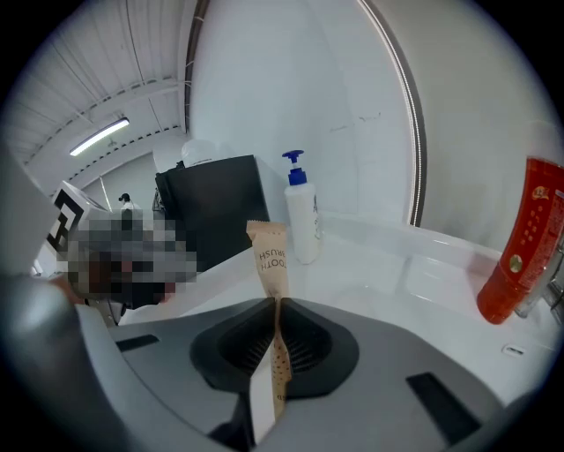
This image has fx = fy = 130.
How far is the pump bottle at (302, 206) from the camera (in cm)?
21.8
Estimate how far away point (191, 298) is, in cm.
19.4
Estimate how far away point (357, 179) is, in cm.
24.8
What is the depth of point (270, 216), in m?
0.642
